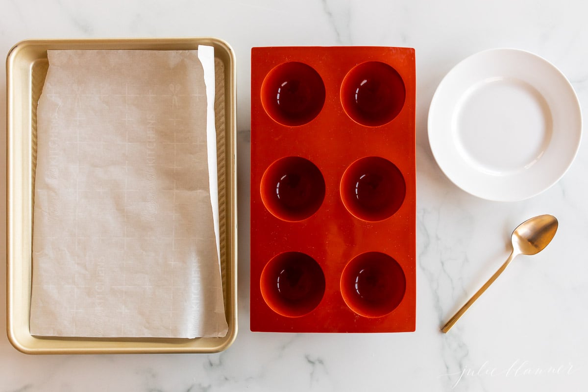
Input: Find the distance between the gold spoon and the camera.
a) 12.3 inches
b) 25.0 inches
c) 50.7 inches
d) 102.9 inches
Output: b
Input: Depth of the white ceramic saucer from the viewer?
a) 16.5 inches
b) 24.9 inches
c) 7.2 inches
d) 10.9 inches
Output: b
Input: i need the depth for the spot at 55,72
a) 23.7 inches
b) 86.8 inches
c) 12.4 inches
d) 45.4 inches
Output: a
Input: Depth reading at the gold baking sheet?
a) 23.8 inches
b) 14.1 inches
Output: a
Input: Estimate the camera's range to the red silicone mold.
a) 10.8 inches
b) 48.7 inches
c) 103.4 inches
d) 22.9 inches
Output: d
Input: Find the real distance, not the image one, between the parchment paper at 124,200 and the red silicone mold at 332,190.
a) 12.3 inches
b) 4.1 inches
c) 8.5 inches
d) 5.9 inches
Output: c
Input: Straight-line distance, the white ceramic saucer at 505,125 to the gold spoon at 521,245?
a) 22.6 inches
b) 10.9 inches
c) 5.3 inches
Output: c
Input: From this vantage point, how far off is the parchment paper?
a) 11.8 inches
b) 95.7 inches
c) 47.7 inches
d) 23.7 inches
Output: d
